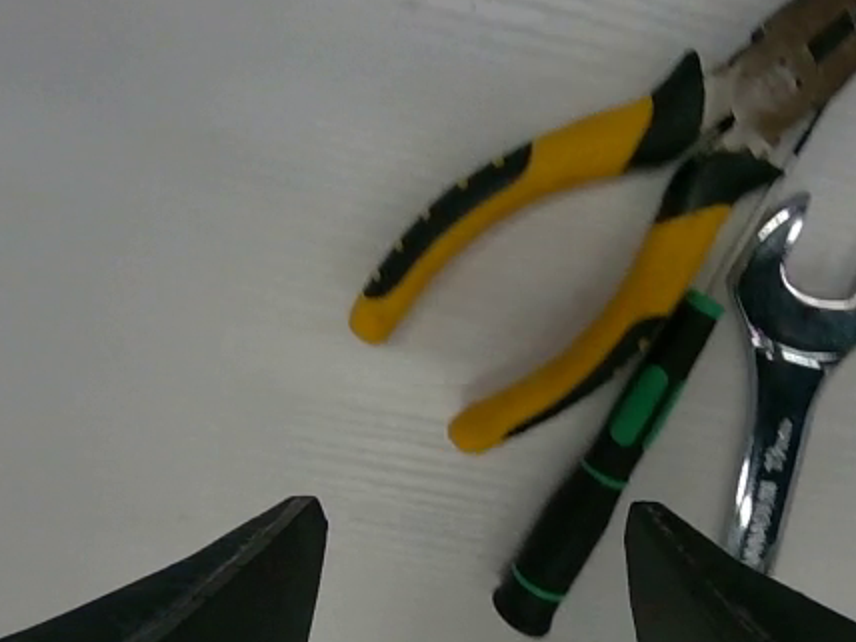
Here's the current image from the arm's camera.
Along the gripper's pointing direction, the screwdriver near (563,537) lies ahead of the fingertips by 0.024 meters.
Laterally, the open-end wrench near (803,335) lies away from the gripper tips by 0.079 meters right.
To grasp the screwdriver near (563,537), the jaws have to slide right.
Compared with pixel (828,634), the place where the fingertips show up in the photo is higher.
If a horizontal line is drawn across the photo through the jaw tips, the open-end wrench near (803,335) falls above it.
